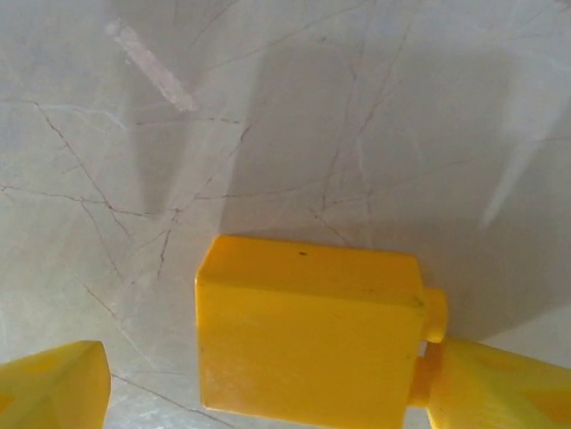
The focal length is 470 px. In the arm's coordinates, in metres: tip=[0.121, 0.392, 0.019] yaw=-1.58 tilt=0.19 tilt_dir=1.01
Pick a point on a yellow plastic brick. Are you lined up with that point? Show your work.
Yellow plastic brick: at (313, 330)
Spot straight below the gripper: (263, 364)
Gap right in the image ~ 0.010 m
Gap up in the image ~ 0.016 m
Image right, in the arm's axes = (cos(yaw), sin(yaw)) = (cos(-1.58), sin(-1.58)) = (-0.009, -1.000)
Image up, in the arm's axes = (-sin(yaw), cos(yaw)) = (1.000, -0.009)
Move = gap right * image right + gap up * image up = 0.010 * (-0.009, -1.000) + 0.016 * (1.000, -0.009) = (0.016, -0.010) m
Goal = tip + move = (0.121, 0.392) + (0.016, -0.010) = (0.137, 0.382) m
Length of the move = sqrt(0.016**2 + (-0.010)**2) = 0.019 m
Lined up (within 0.02 m)? 0.019 < 0.02, so yes
